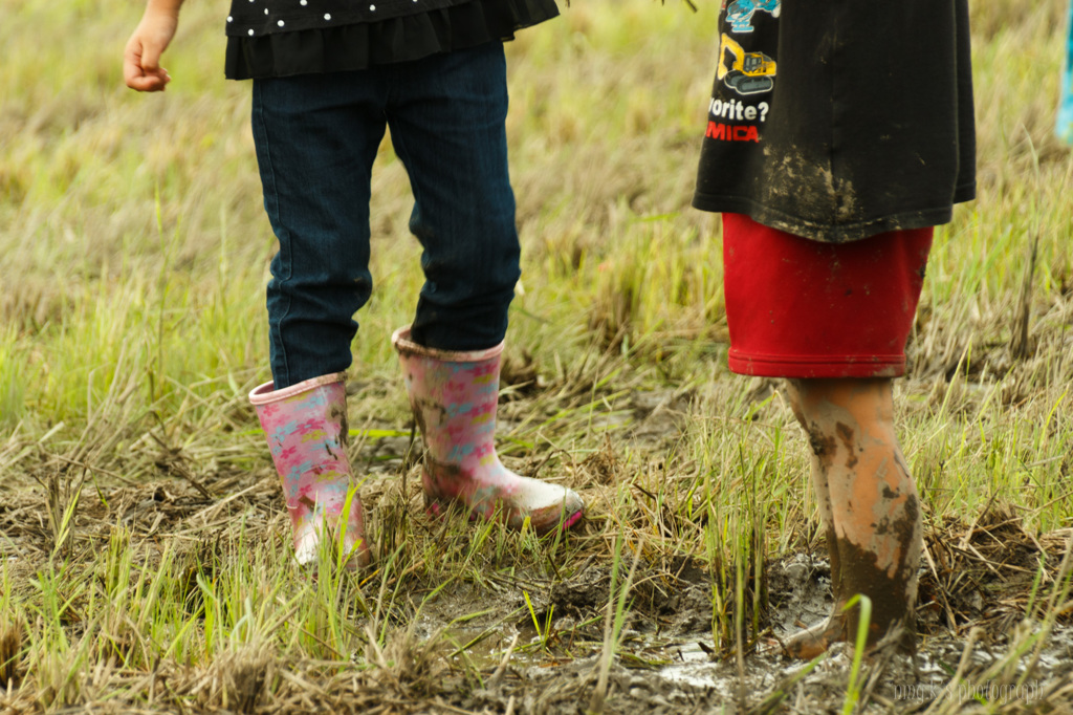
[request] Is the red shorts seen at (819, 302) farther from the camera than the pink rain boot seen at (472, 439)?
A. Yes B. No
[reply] B
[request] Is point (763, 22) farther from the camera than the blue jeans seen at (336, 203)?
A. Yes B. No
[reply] B
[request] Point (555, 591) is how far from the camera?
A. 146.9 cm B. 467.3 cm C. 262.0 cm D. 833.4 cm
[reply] A
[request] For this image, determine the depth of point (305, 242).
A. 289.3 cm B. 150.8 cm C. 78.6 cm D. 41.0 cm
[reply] B
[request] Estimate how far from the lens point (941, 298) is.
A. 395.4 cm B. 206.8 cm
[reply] B
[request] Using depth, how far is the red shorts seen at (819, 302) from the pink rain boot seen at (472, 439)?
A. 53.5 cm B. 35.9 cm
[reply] A
